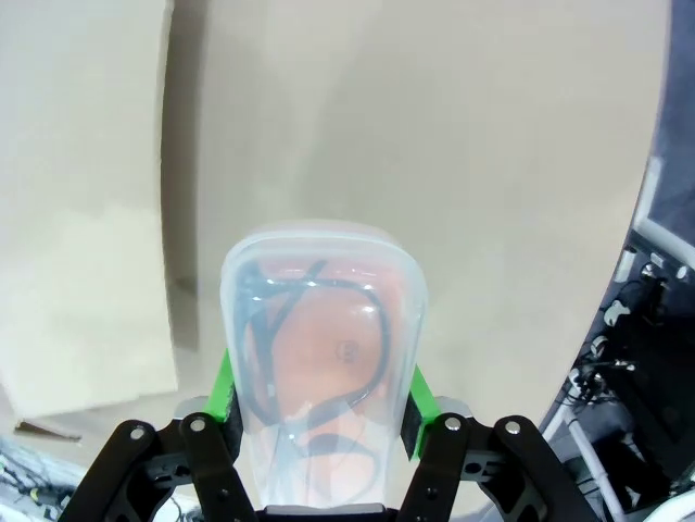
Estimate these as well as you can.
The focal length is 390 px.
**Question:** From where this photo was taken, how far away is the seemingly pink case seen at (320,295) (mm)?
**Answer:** 108 mm

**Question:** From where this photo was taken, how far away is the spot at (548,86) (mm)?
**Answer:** 202 mm

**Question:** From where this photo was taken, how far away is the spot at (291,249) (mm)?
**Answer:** 104 mm

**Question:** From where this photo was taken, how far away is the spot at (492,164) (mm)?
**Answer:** 226 mm

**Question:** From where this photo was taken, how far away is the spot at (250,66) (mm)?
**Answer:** 195 mm

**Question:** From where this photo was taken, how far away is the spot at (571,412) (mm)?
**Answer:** 1576 mm

